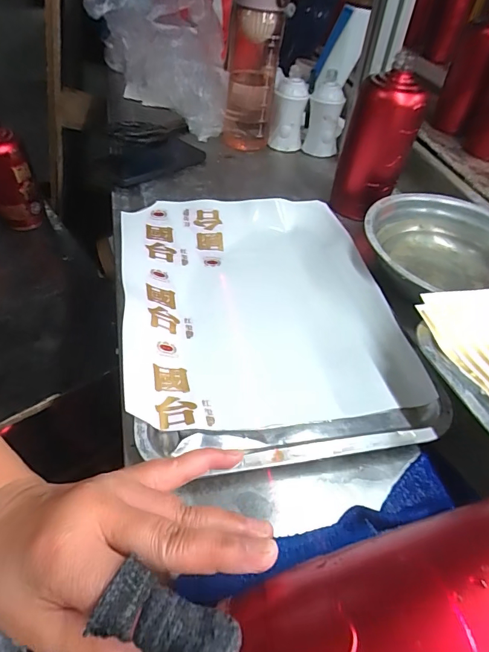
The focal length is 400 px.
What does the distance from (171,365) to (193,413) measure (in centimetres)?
5.3

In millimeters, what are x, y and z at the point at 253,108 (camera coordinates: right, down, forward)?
(16, -363, 678)

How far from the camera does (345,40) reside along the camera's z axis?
0.780 metres

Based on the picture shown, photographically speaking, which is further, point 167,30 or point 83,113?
point 83,113

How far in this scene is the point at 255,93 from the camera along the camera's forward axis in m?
0.642

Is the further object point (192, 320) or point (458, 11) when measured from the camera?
point (458, 11)

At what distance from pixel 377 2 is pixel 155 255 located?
48.4cm

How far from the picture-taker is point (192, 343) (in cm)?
37.9

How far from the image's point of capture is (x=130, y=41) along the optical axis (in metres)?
0.765

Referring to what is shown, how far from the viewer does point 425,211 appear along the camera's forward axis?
1.684ft

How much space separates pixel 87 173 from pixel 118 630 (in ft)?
4.012

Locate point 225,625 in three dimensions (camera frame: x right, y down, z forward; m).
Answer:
(-0.007, 0.116, 0.157)

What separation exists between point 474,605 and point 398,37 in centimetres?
69.4

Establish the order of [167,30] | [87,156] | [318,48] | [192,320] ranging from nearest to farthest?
[192,320]
[167,30]
[318,48]
[87,156]

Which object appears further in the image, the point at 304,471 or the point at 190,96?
the point at 190,96

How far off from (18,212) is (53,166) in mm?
531

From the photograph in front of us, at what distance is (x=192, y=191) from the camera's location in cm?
59.0

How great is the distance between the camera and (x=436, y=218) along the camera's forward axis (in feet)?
1.690

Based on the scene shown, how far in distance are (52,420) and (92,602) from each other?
401 millimetres

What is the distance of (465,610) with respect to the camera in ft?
0.510

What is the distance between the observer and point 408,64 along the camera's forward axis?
1.486ft

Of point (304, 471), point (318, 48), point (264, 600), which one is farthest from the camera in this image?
point (318, 48)

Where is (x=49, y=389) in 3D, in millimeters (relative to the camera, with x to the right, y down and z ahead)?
(-256, 84, 533)
